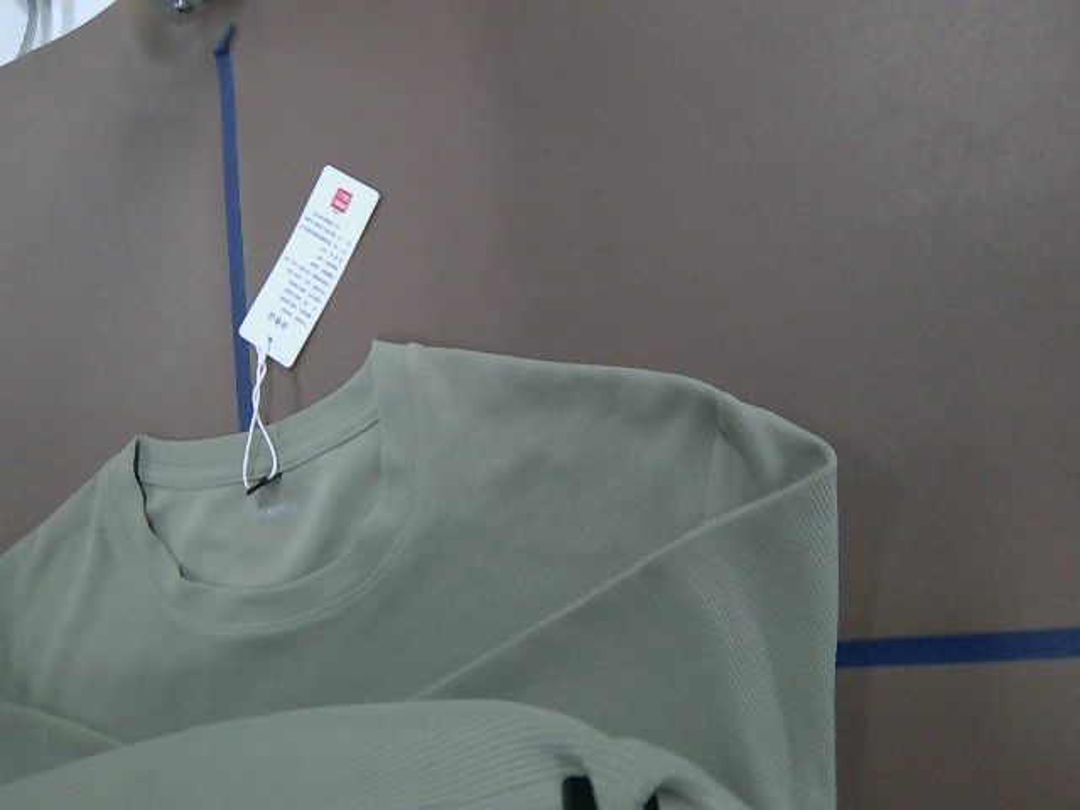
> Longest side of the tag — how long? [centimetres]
It's about 9.5 centimetres long.
